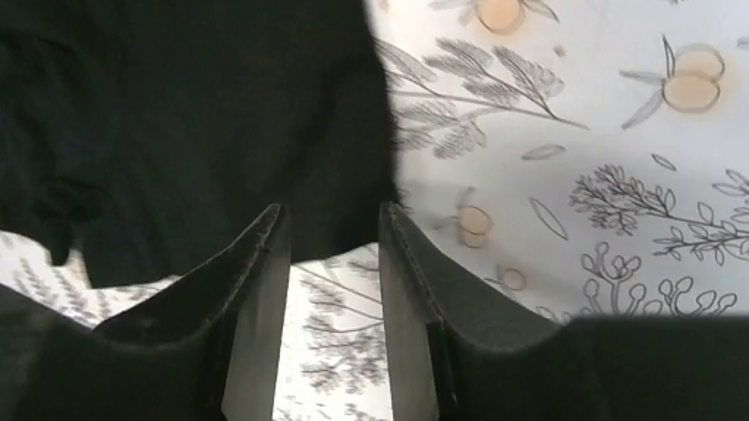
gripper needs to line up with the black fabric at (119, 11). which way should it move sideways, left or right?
left

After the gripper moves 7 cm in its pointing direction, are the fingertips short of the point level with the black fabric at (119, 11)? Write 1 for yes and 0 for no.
1

